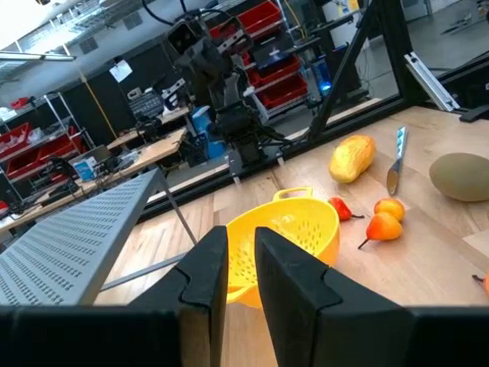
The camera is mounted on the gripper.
From the camera's perspective, if the gripper moves sideways to knock the yellow colander aside, is the gripper side closest to the yellow colander its left or right?
Answer: right
In image terms, which way, right or left, should the gripper shift to go from the olive-green oval fruit at x=467, y=177 over to the yellow colander?
Answer: left
